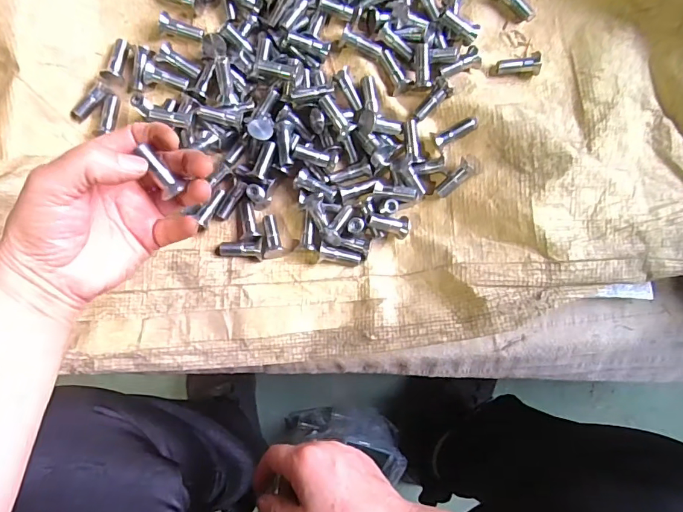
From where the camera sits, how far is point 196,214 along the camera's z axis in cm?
36.3

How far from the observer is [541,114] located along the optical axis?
371mm

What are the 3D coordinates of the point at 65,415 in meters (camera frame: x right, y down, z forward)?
(-0.178, 0.103, 0.286)

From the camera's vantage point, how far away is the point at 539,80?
391 mm

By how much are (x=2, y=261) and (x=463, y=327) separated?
0.948ft

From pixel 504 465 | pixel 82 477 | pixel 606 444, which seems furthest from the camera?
pixel 504 465

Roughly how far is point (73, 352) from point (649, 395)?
0.771 meters

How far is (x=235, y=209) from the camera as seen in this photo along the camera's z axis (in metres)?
0.370

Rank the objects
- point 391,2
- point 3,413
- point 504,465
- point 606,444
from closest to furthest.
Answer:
point 3,413
point 606,444
point 391,2
point 504,465

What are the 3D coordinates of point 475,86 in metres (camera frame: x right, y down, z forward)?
(0.112, -0.142, 0.371)

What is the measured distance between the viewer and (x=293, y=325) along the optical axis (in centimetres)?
35.7

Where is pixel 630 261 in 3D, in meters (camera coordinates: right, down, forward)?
(0.212, 0.004, 0.325)

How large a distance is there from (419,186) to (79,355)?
0.298 metres

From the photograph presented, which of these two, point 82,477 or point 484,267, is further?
point 484,267

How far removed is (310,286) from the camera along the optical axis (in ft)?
1.190

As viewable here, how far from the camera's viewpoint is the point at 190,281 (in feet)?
1.166

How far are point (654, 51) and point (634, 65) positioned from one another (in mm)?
26

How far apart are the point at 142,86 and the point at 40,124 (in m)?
0.085

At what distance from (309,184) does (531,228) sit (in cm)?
17.6

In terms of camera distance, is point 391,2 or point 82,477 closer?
point 82,477

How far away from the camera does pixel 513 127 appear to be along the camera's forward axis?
35.2cm

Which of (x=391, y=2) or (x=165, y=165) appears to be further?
(x=391, y=2)

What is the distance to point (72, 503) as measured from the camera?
26.8 centimetres
